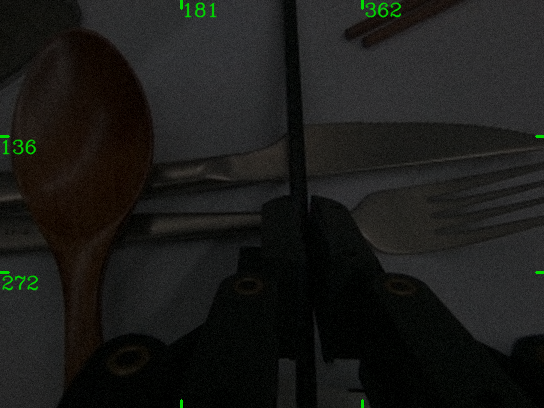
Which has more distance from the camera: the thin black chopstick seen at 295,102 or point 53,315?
Between point 53,315 and the thin black chopstick seen at 295,102, the one lying at greater depth is the thin black chopstick seen at 295,102.
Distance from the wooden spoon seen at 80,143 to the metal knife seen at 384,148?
A straight line from the metal knife seen at 384,148 to the wooden spoon seen at 80,143 would be 4.0 in long.
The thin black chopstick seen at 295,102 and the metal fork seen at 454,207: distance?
The distance separating the thin black chopstick seen at 295,102 and the metal fork seen at 454,207 is roughly 2.7 in.
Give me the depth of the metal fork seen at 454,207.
The camera is separated from the metal fork seen at 454,207 by 5.1 in.
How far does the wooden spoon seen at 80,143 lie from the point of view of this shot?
The camera's distance to the wooden spoon seen at 80,143 comes out to 4.5 in.
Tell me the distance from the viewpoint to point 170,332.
Measured from the camera, point 170,332 is 4.3 in away.
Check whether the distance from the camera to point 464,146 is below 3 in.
no
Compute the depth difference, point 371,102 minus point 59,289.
Point 371,102 is more remote from the camera than point 59,289 by 1.3 in.
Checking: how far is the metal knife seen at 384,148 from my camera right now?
From where the picture was taken, the metal knife seen at 384,148 is about 5.2 in away.
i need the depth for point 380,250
The depth of point 380,250 is 4.8 in.
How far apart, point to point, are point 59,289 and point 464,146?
Going straight from point 59,289 to point 464,146 covers 5.7 in.
